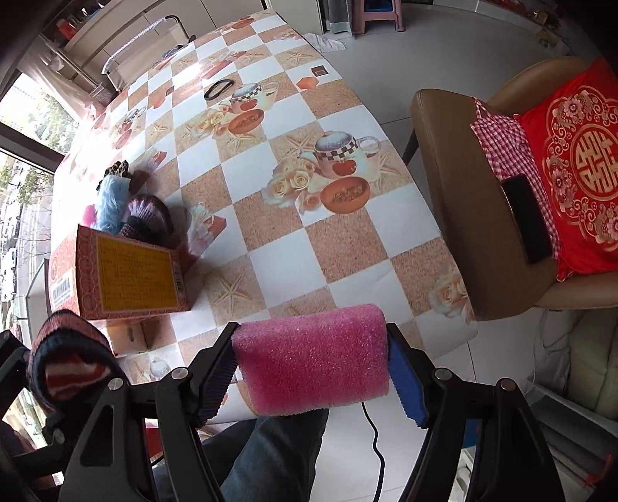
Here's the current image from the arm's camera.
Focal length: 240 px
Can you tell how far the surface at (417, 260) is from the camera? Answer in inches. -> 8.8in
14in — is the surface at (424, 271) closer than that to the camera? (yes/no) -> Yes
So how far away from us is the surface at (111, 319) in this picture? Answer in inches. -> 5.6in
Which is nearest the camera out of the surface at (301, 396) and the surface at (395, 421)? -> The surface at (301, 396)
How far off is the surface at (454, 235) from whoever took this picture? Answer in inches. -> 13.5in
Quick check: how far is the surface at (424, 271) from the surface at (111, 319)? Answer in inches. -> 11.5in
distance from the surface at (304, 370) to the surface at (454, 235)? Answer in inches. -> 13.9in
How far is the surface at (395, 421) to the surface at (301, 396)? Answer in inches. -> 34.8in
